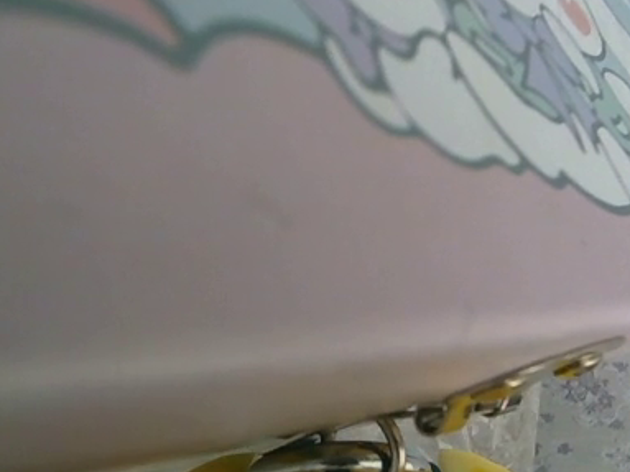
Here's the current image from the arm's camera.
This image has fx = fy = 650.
I'm trying to figure out if the spot at pixel [612, 372] or the spot at pixel [255, 458] is closer to the camera. Which? Tell me briefly.
The spot at pixel [255, 458] is in front.
I'm trying to figure out if the spot at pixel [535, 462] or the spot at pixel [298, 219] is closer to the camera. Which? Tell me briefly.
The spot at pixel [298, 219] is in front.
I'm trying to figure out if the spot at pixel [436, 464] or the spot at pixel [364, 300] is closer to the camera. Which? Tell me briefly.
The spot at pixel [364, 300] is in front.
the spot at pixel [395, 451] further than 17 centimeters from cam
True or false?
False
Measure how far the spot at pixel [436, 464] and the spot at pixel [612, 372] are from each other. Tell me briefly.
~58.3 centimeters
Distance from the spot at pixel [535, 462] to the spot at pixel [255, 458]? Tell me briefly.
It's about 60.6 centimeters.
